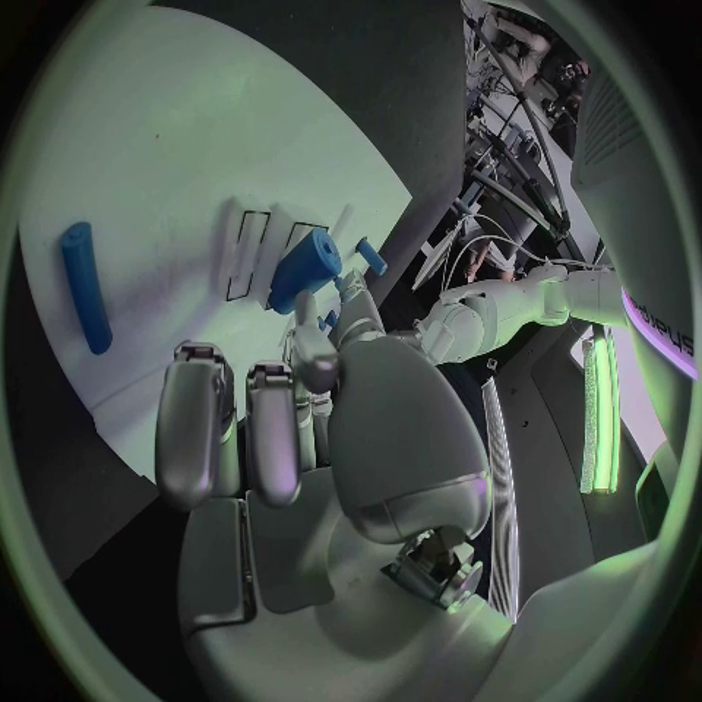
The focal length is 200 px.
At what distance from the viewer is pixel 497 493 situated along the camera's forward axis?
1.43 metres

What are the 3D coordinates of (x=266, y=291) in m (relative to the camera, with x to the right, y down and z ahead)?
(-0.059, -0.035, 0.137)

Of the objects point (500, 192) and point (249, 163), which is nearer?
point (249, 163)

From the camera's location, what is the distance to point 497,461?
1649mm

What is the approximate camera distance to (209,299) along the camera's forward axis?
113mm

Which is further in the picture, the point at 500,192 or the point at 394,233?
the point at 500,192

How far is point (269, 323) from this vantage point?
0.20 metres

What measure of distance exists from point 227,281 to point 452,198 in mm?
625

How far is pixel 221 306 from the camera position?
0.13 m

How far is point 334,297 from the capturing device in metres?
0.28

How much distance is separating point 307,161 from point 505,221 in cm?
145.3

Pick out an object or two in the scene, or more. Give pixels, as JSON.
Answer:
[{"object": "loose blue rod", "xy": [85, 287]}]

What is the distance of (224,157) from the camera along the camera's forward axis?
0.06 m

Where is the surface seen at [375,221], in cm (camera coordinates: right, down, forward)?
(3.6, -12.9, 22.4)

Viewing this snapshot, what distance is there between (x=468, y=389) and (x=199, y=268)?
2.82m

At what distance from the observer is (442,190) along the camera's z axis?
0.35m

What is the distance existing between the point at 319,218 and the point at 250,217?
0.07 meters

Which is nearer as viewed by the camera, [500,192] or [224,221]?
[224,221]
